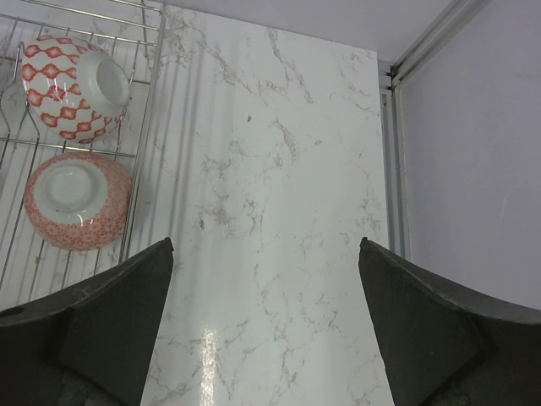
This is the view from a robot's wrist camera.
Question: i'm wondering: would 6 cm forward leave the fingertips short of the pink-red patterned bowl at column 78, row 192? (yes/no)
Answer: Yes.

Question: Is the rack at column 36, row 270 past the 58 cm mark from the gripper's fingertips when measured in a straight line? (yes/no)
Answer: No.

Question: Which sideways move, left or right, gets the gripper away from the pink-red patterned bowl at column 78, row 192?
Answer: right

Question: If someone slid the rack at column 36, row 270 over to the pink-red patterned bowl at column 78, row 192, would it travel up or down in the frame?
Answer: up

